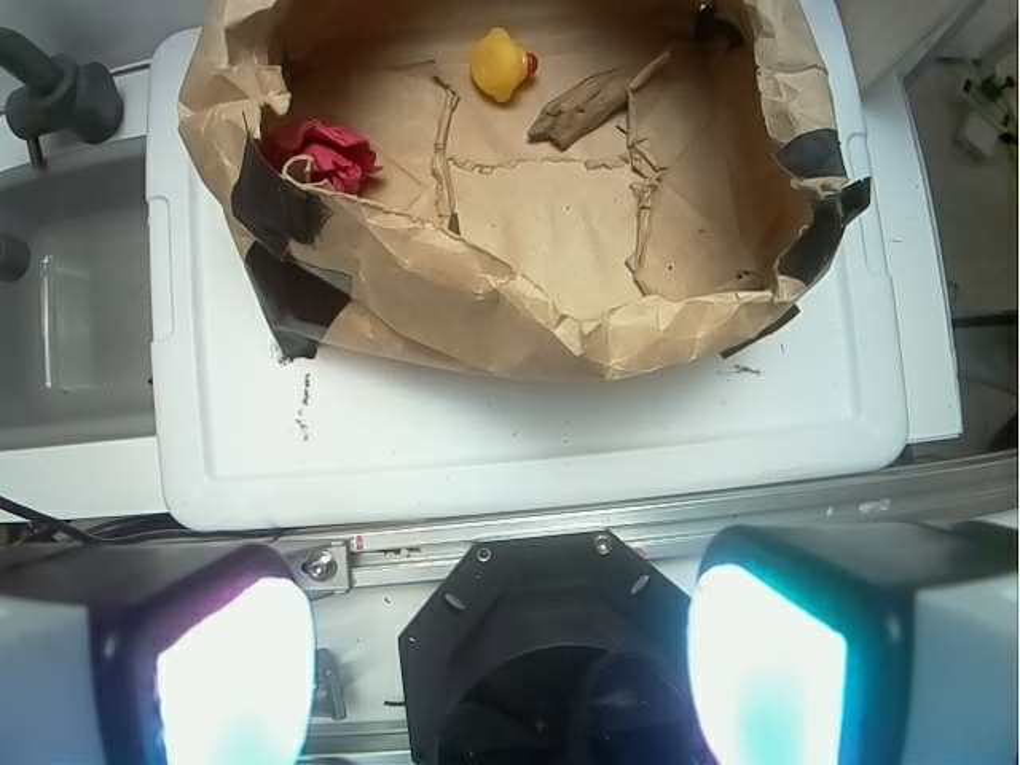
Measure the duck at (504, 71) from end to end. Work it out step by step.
True size ~ 3.4 cm
Edges: (475, 44), (520, 86)
Size in pixels = sqrt((520 - 475)**2 + (86 - 44)**2) = 62 px
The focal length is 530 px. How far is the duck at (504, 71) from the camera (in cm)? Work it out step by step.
Distance from the camera = focal length * true size / size in pixels = 530 * 3.4 / 62 = 29.1 cm
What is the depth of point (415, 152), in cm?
28.9
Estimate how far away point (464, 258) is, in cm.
17.8
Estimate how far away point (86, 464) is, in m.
0.287
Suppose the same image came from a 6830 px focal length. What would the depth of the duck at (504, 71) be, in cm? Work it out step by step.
Distance from the camera = focal length * true size / size in pixels = 6830 * 3.4 / 62 = 374.5 cm
